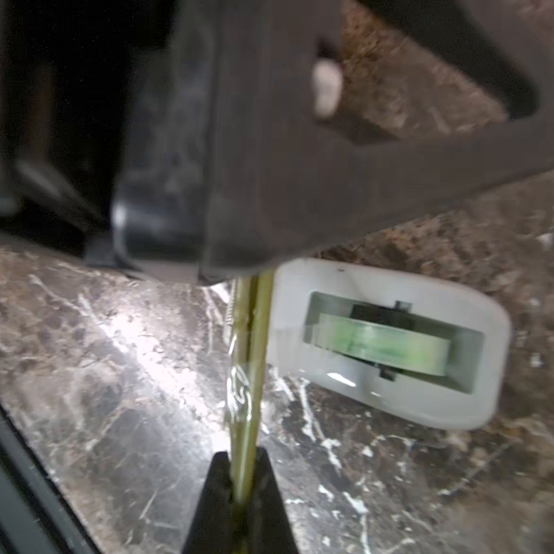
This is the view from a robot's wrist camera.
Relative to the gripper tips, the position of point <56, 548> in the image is lower.
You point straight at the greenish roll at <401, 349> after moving 61 millimeters to the right and 13 millimeters up.
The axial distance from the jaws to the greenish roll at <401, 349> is 37 millimeters.
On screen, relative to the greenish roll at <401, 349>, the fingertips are lower.
